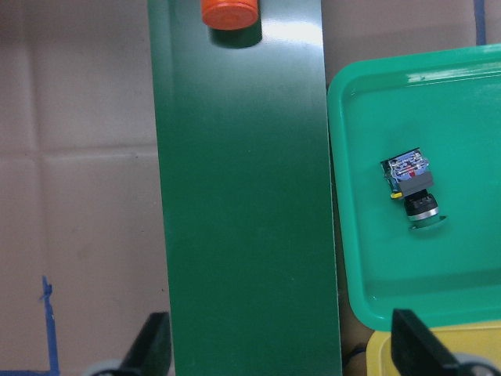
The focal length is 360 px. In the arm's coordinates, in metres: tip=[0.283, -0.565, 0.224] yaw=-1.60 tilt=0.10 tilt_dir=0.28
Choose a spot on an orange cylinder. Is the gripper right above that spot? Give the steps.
Orange cylinder: pixel (221, 15)
Going straight down, the gripper lands at: (272, 256)
Gap right in the picture ~ -0.036 m
Gap up in the picture ~ 0.195 m
Picture right, in the arm's axes = (cos(yaw), sin(yaw)) = (cos(-1.60), sin(-1.60)) = (-0.029, -1.000)
Picture up, in the arm's axes = (-sin(yaw), cos(yaw)) = (1.000, -0.029)
Move = gap right * picture right + gap up * picture up = -0.036 * (-0.029, -1.000) + 0.195 * (1.000, -0.029) = (0.196, 0.030) m
Target = tip + move = (0.283, -0.565) + (0.196, 0.030) = (0.479, -0.535) m
Length of the move = sqrt(0.196**2 + 0.030**2) = 0.198 m
Lined up (within 0.02 m)? 0.198 >= 0.02, so no
